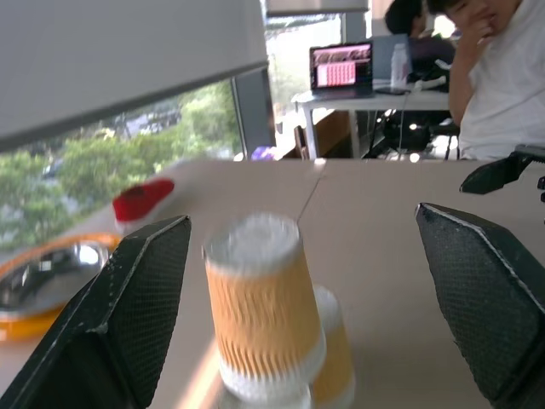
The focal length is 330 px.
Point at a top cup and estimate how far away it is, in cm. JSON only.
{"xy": [265, 316], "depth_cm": 16.8}
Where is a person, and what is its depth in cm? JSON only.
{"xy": [502, 76], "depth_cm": 92.8}
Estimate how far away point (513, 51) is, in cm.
89.4
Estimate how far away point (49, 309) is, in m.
0.382
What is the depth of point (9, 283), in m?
0.409
